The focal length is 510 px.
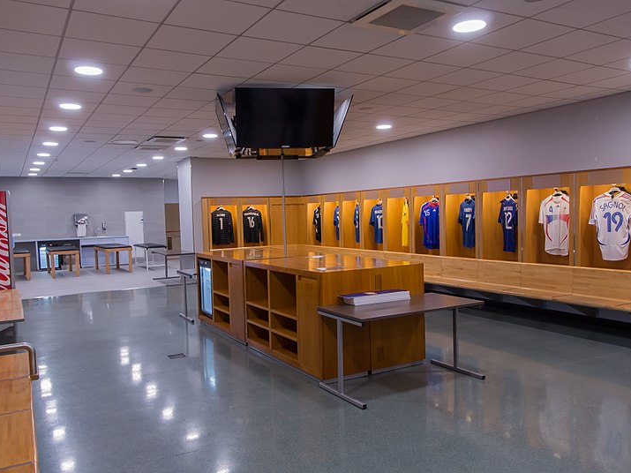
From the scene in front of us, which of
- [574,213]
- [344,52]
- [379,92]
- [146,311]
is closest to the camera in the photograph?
[344,52]

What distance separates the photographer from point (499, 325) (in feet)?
22.3

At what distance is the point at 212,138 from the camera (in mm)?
8382

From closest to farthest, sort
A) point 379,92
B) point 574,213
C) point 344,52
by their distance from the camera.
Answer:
point 344,52, point 379,92, point 574,213

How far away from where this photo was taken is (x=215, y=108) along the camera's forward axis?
605 cm

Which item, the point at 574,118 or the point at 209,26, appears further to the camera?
the point at 574,118

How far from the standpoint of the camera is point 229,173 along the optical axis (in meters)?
11.2

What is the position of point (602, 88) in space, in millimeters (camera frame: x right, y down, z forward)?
(3243, -1672, 5851)

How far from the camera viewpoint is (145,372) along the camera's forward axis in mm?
5010

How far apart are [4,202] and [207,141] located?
326cm

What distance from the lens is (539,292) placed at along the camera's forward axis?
6759mm

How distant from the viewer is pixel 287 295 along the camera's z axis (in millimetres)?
5596

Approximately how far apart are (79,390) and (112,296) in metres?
5.59

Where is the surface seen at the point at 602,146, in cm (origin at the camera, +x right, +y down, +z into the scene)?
(352, -111, 635)

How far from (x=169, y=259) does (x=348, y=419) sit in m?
12.1

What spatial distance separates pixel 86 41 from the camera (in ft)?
12.2

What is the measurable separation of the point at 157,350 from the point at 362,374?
2486mm

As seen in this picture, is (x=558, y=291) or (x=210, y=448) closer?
(x=210, y=448)

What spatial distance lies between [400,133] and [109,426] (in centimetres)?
656

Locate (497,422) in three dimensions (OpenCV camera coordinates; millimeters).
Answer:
(1298, 1327, 3679)

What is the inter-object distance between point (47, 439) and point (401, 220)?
24.3 ft

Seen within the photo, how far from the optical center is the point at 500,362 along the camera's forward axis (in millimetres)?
5147

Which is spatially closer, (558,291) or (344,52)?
(344,52)
